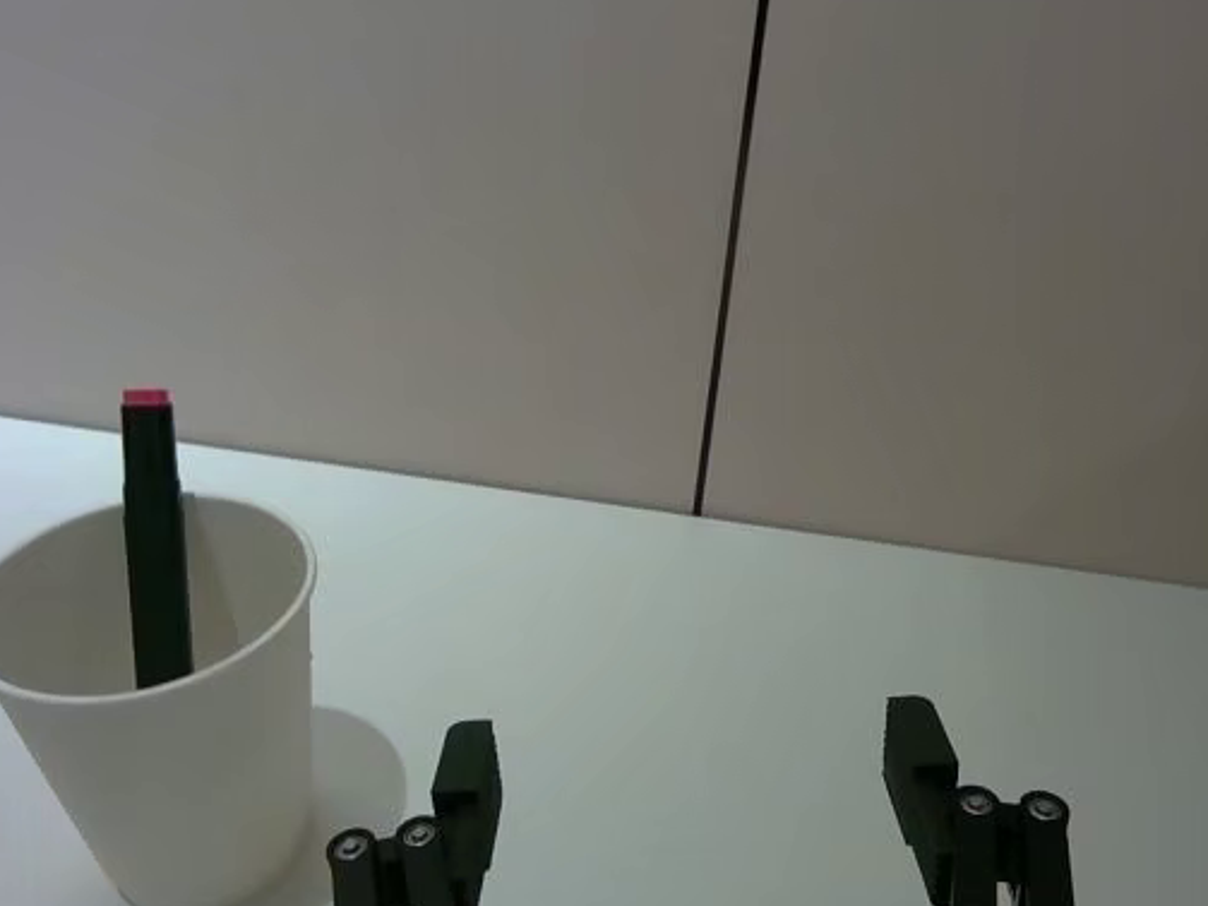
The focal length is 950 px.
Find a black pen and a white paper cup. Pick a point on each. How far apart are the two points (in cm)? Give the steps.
Black pen: at (154, 508), depth ~ 28.3 cm
White paper cup: at (181, 777), depth ~ 25.3 cm
Offset across the image ~ 7.5 cm
Depth offset = 28.3 - 25.3 = 3.0 cm
Total distance = sqrt(offset across the image**2 + depth offset**2) = sqrt(7.5**2 + 3.0**2) = 8.1 cm
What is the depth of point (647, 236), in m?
0.425
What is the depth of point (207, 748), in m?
0.253
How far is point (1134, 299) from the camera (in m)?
0.408
